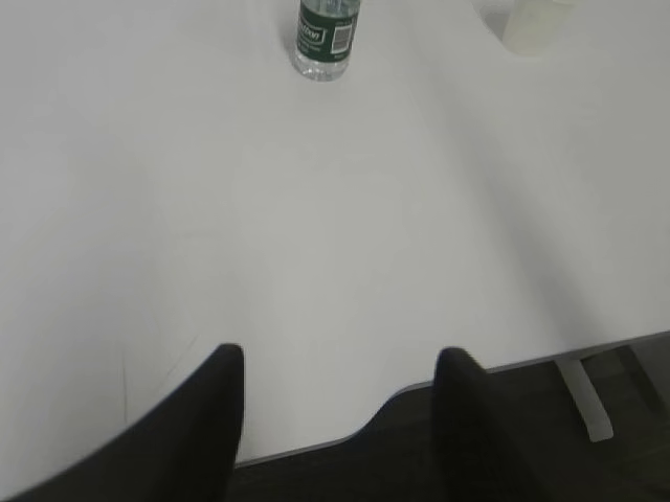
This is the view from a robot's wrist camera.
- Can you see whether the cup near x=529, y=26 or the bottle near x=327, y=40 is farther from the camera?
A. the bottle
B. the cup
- B. the cup
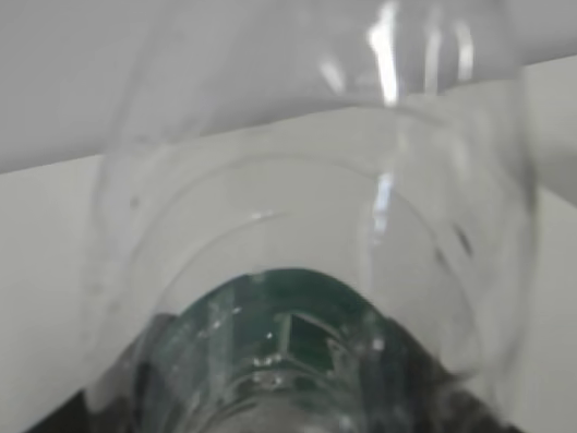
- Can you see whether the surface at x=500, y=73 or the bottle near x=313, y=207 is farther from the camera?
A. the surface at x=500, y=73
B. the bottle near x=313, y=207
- A. the surface at x=500, y=73
